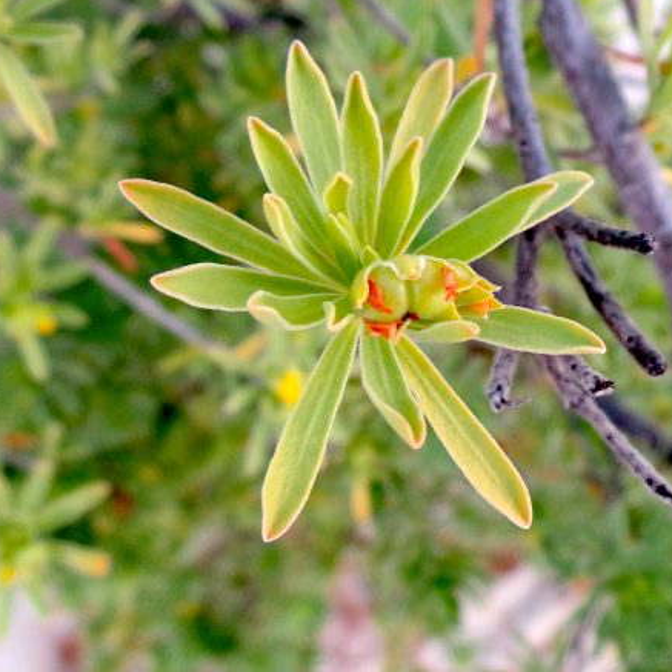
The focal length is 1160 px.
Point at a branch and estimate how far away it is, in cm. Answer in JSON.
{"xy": [606, 234], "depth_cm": 16.0}
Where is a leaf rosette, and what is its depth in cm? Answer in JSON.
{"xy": [371, 269], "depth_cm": 15.5}
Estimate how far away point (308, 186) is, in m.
0.161
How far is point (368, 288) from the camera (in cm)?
15.5
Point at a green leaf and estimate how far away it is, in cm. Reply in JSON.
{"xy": [306, 435], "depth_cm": 15.8}
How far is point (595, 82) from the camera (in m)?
0.218
